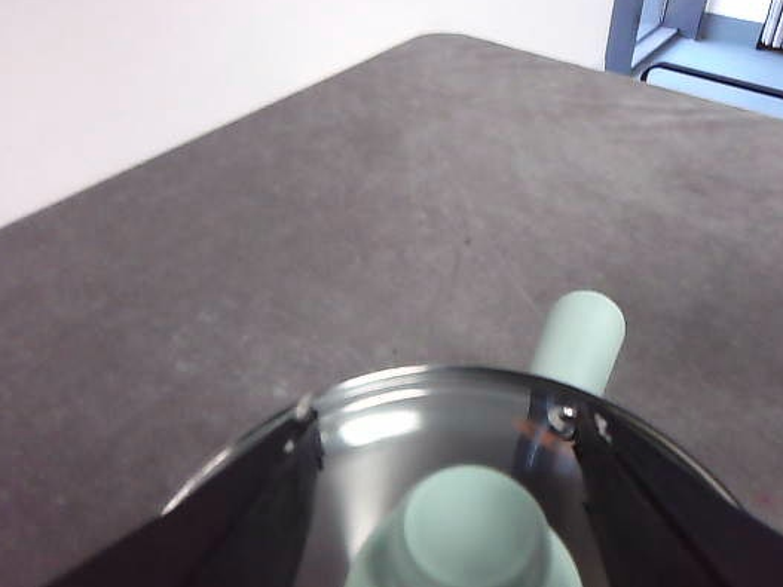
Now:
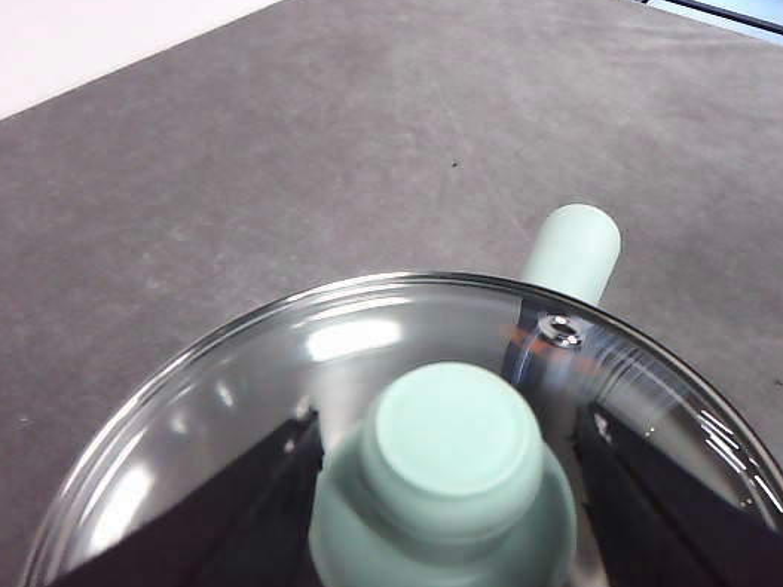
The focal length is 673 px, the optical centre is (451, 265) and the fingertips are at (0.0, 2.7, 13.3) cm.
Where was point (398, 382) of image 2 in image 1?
[422, 485]
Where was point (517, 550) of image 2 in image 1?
out of view
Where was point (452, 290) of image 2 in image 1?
[466, 383]
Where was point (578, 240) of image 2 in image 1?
[585, 325]
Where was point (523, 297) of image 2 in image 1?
[533, 389]
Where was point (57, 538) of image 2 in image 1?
out of view
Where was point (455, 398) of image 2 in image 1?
[472, 501]
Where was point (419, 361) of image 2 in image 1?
[439, 458]
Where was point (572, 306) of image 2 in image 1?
[579, 397]
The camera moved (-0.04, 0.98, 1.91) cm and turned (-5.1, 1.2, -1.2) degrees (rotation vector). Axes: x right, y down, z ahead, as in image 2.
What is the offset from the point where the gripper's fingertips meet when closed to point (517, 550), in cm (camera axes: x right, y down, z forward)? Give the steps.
In image 1: out of view, so can't triangulate
Depth: about 11.5 cm
Right of the camera = (x - centre x) * depth / focal length = (517 - 451) * 11.5 / 673 = 1.1 cm
Down from the camera = (y - centre y) * depth / focal length = (550 - 265) * 11.5 / 673 = 4.9 cm
Offset = (right, down, depth) - fingertips = (1.1, 4.9, 11.5) - (0.0, 2.7, 13.3) = (1.1, 2.2, -1.8) cm
Between the fingers? maybe
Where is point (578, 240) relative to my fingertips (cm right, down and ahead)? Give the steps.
In image 1: (585, 325)
Lens distortion: small
With the camera's turn undone = (585, 325) rotated by (5.1, -1.2, 1.2) degrees = (569, 267)
Shift in y = 267 - 240 = 27 px
Pixels from centre = 267 - 265 = 2 px
Depth = (focal length * move down - pixels from centre * move ahead) / shift = (673 * 0.98 - 2 * 1.91) / 27 = (659.54 - 3.82) / 27 = 655.72 / 27 = 24.3 cm
Right of the camera = (x - centre x) * depth / focal length = (578 - 451) * 24.3 / 673 = 4.6 cm
Down from the camera = (y - centre y) * depth / focal length = (240 - 265) * 24.3 / 673 = -0.9 cm
Offset = (right, down, depth) - fingertips = (4.6, -0.9, 24.3) - (0.0, 2.7, 13.3) = (4.6, -3.6, 11.0) cm
Between the fingers? no
